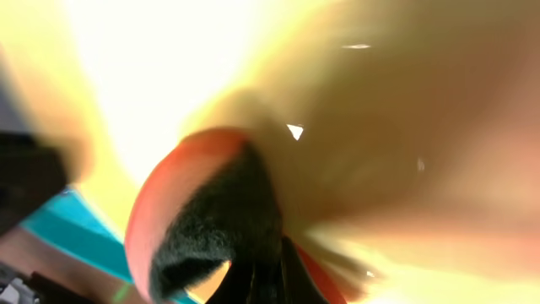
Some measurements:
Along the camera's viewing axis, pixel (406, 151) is 71 mm out.
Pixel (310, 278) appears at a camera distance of 65 mm.
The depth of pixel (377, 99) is 66 mm.
